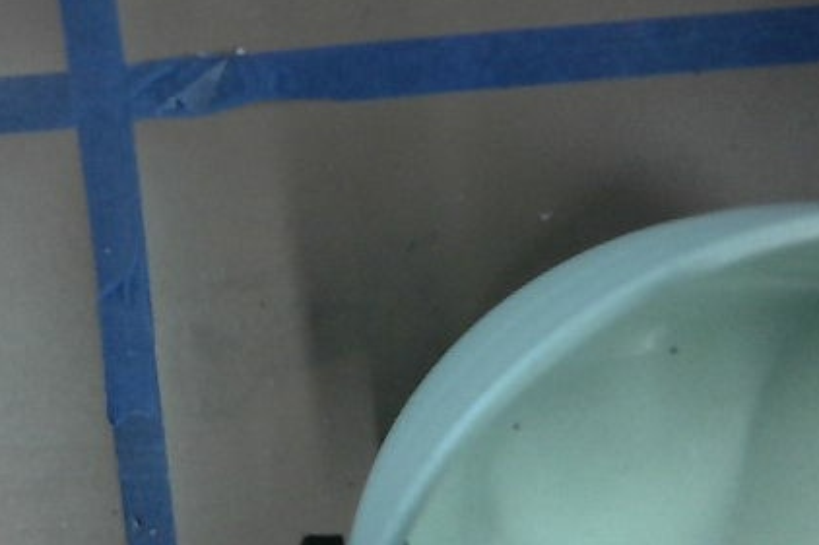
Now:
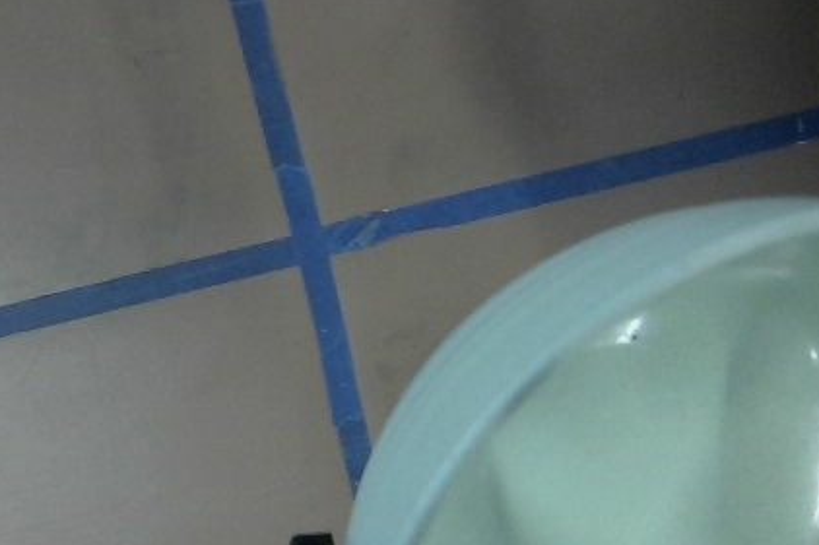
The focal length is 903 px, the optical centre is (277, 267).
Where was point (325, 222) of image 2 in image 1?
[131, 56]
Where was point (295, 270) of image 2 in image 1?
[70, 136]
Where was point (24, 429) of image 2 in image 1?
out of view
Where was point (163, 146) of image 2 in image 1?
out of view
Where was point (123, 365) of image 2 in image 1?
out of view
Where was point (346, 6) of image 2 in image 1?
out of view
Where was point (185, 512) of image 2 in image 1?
out of view
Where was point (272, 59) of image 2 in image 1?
out of view
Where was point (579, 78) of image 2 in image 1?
out of view
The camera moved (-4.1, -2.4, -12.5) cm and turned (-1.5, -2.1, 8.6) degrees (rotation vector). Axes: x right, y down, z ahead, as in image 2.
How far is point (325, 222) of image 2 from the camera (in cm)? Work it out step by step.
Match in image 1: (131, 56)
Lens distortion: small
Corrected for the turn = (131, 56) rotated by (1.5, 2.1, -8.6) degrees = (132, 54)
Disparity in x = 132 − 325 = -193 px
Pixels from centre = 132 − 277 = -145 px
Depth = (focal length × move right − pixels from centre × move ahead) / disparity = (903 × (-4.1) − (-145) × (-12.5)) / (-193) = (-3702.3 − 1812.5) / (-193) = -5514.8 / (-193) = 28.6 cm
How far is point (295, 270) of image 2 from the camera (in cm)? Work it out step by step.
Match in image 1: (70, 136)
Lens distortion: small
Corrected for the turn = (70, 136) rotated by (1.5, 2.1, -8.6) degrees = (85, 143)
Disparity in x = 85 − 295 = -210 px
Pixels from centre = 85 − 277 = -192 px
Depth = (focal length × move right − pixels from centre × move ahead) / disparity = (903 × (-4.1) − (-192) × (-12.5)) / (-210) = (-3702.3 − 2400) / (-210) = -6102.3 / (-210) = 29.1 cm
